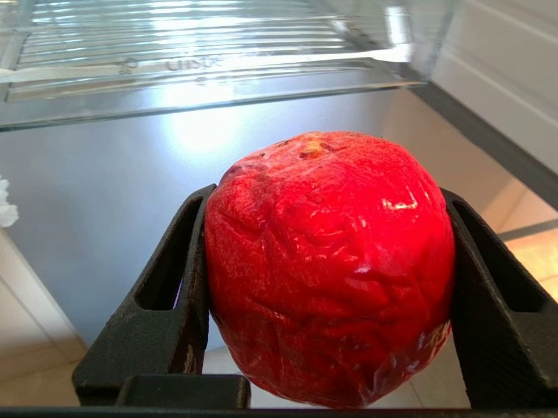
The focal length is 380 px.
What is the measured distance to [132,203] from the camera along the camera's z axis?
1.971 ft

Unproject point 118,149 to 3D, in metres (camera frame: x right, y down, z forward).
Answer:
(-0.222, -0.082, 0.528)

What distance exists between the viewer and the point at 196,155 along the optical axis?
0.582 meters

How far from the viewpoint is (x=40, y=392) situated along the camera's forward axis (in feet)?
3.052

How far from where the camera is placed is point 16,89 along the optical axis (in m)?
0.300

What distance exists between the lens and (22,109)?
1.012 feet

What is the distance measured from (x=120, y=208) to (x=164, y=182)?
8.0cm

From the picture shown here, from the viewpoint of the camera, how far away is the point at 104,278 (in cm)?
69.6

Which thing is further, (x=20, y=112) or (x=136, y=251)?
(x=136, y=251)

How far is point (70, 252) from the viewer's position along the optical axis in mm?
625

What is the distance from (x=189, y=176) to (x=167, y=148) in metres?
0.065

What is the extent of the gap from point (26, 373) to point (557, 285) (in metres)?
1.583

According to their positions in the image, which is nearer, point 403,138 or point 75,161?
point 75,161

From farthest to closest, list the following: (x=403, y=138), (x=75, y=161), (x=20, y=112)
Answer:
(x=403, y=138) → (x=75, y=161) → (x=20, y=112)

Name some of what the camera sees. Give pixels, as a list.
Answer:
- fist-sized wrinkled glossy red fruit (327,260)

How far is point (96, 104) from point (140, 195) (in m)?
0.282

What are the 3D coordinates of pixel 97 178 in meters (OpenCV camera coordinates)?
(-0.259, -0.043, 0.547)

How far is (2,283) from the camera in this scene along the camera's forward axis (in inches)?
28.78
